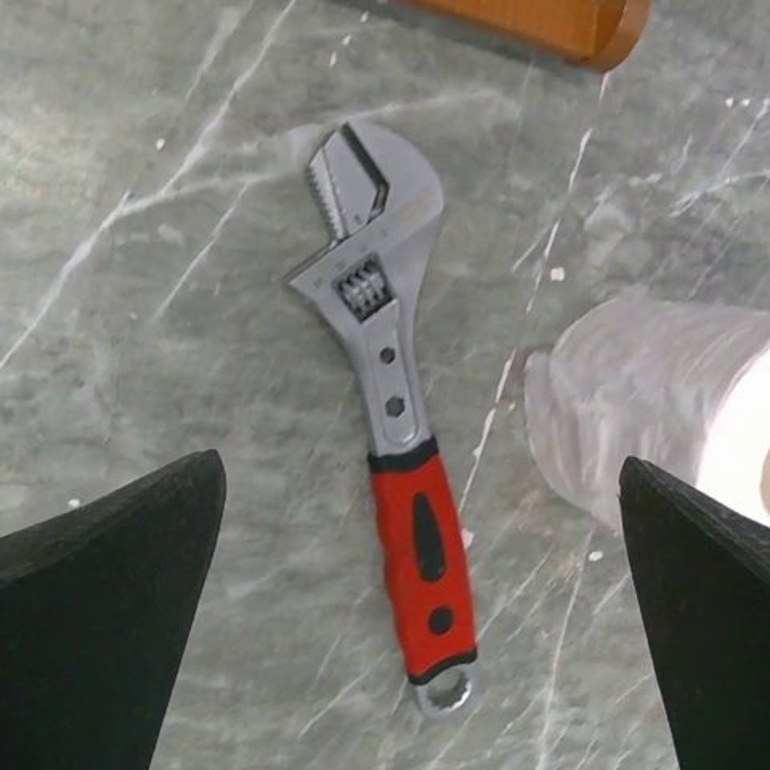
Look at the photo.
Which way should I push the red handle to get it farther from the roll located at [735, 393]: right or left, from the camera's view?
Left.
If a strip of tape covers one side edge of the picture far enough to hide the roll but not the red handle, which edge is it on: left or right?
Right.
